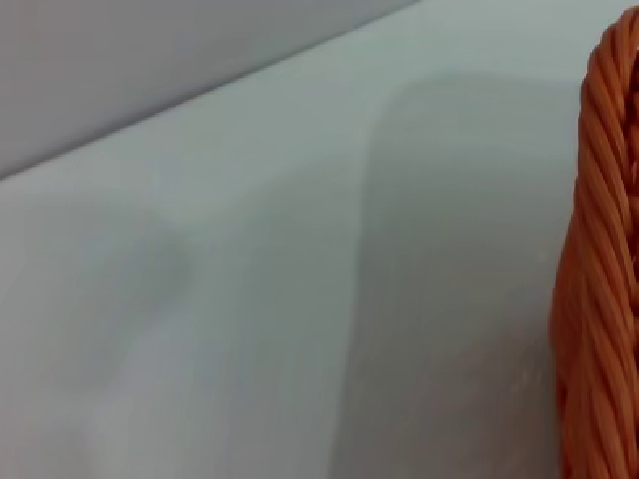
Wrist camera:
Of the point at <135, 10> and the point at <429, 225>, the shallower in depth is the point at <135, 10>.
The distance from the camera to the point at <238, 47> is 11 inches.
Going straight from the point at <337, 275> to the point at <135, 10> covers 4 inches.
Of the point at <126, 363> and the point at <270, 94>, the one with the larger depth is the point at <270, 94>.
